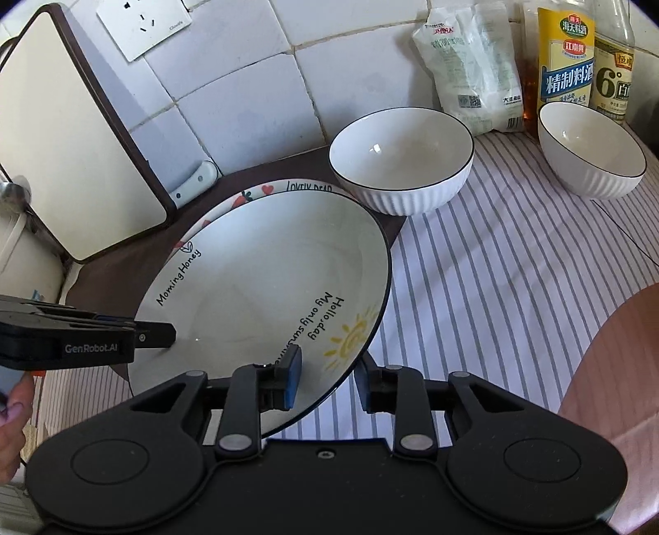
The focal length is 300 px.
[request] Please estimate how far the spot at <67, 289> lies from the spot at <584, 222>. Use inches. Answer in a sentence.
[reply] The estimated distance from the spot at <584, 222> to the spot at <67, 289> is 26.4 in.
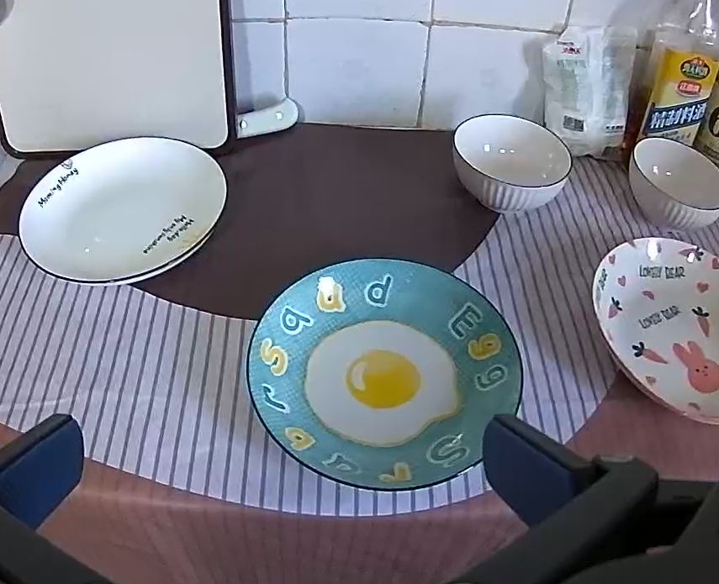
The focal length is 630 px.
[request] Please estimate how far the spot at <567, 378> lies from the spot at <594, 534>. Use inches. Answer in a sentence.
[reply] The estimated distance from the spot at <594, 534> to the spot at <567, 378> is 17.6 in.
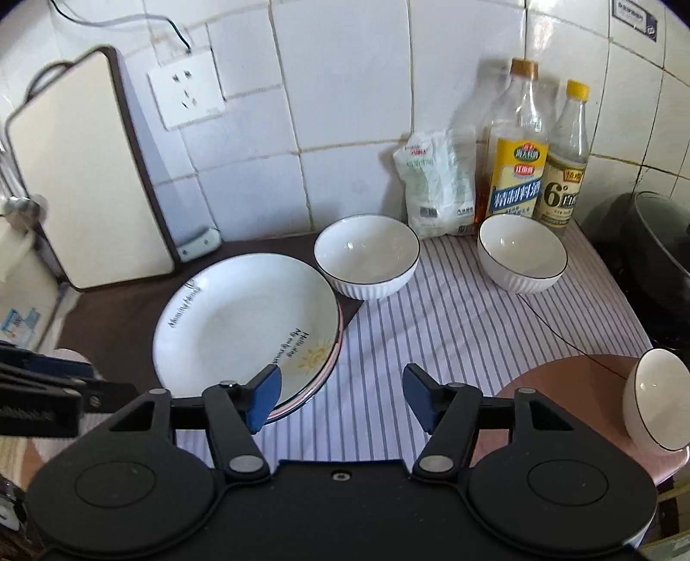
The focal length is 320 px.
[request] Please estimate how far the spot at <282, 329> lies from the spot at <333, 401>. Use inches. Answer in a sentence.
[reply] The estimated distance from the spot at <333, 401> to the spot at <282, 329> is 3.5 in.
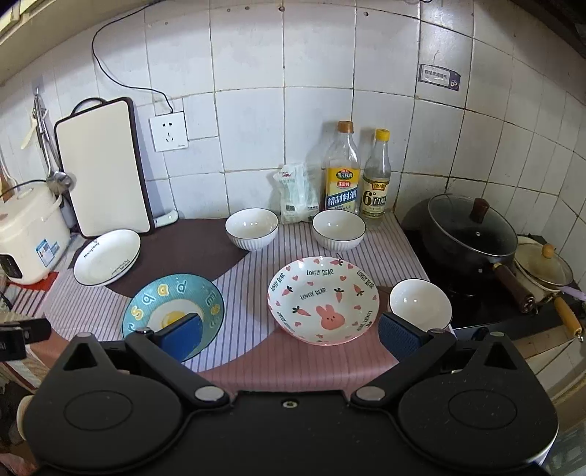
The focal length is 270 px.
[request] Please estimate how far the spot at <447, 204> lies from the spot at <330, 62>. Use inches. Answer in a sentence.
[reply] The estimated distance from the spot at <330, 62> to the spot at <447, 204> is 16.3 in.
